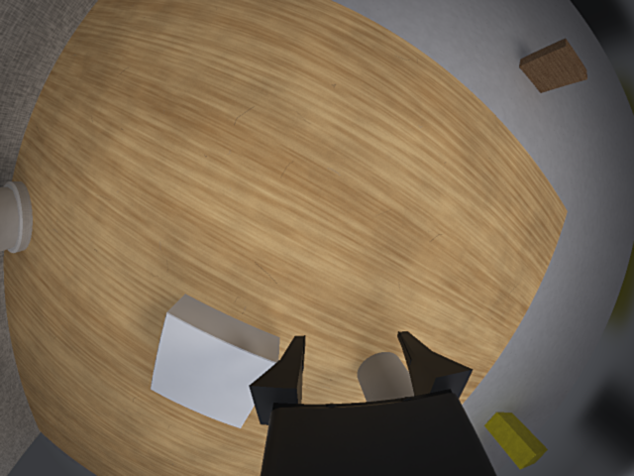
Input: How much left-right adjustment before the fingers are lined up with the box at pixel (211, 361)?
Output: I need to move sideways to line up with the box at pixel (211, 361), and the move is 4.1 in to the left.
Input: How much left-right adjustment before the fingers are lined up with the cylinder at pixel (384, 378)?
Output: I need to move sideways to line up with the cylinder at pixel (384, 378), and the move is 1.3 in to the right.
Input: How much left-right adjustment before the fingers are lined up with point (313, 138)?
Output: I need to move sideways to line up with point (313, 138), and the move is 1.0 in to the left.
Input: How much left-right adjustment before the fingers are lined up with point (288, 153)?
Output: I need to move sideways to line up with point (288, 153), and the move is 1.8 in to the left.
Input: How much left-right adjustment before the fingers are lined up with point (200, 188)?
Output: I need to move sideways to line up with point (200, 188), and the move is 4.6 in to the left.
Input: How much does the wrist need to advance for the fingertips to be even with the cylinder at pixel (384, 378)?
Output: Along where the gripper points, the separation between its tips and the cylinder at pixel (384, 378) is 0.5 in.
